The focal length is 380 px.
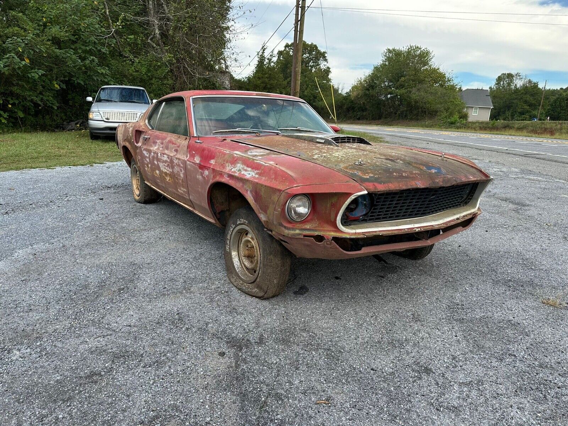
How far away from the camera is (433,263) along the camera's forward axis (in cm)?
336

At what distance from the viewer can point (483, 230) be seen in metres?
4.28

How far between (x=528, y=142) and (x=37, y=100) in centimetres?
1930

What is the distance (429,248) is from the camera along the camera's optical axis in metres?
3.26

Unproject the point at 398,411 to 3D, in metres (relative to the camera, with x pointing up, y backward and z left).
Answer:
(-0.91, -1.73, -0.52)

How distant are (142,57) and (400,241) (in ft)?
51.4

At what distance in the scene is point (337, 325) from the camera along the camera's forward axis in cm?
240

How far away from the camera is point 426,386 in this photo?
190 centimetres

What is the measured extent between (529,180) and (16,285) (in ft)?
25.8

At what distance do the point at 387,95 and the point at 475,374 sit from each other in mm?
47045

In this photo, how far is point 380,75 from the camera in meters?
45.8

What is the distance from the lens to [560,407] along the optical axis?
1.76 m

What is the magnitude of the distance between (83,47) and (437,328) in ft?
48.5

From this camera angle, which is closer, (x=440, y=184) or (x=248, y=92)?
(x=440, y=184)

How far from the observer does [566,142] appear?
1664cm

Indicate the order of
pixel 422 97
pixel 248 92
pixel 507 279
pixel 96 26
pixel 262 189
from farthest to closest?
pixel 422 97
pixel 96 26
pixel 248 92
pixel 507 279
pixel 262 189

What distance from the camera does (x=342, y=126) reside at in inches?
1083

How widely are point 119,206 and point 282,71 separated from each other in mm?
66027

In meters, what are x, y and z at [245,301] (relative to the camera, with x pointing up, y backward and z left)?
(-0.62, -2.63, 0.27)

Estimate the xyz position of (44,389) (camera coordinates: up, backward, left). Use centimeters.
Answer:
(-85, -180, 114)

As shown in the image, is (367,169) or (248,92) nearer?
(367,169)

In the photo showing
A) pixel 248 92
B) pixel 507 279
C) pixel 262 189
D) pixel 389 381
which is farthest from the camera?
pixel 248 92
